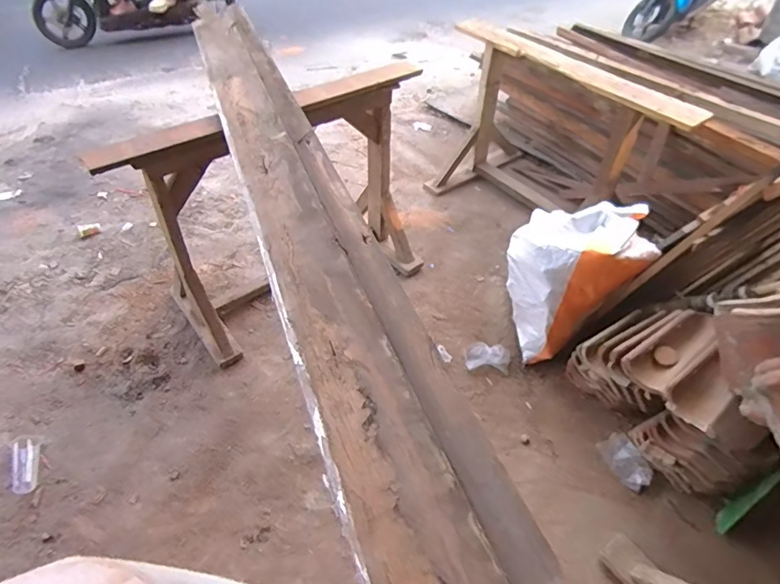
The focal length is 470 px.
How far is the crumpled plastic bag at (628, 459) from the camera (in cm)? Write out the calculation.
Edges: (608, 437), (645, 488)
Real span: about 19.0 cm
Span in pixels = sqrt((645 - 608)^2 + (488 - 437)^2) = 63 px
Distance from the camera = focal length * real span / span in pixels = 470 * 19.0 / 63 = 141.7 cm
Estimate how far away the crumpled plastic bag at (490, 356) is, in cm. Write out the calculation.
Edges: (465, 355), (511, 358)
Real span: about 16.5 cm
Span in pixels = sqrt((511 - 465)^2 + (358 - 355)^2) = 46 px
Distance from the camera = focal length * real span / span in pixels = 470 * 16.5 / 46 = 168.6 cm
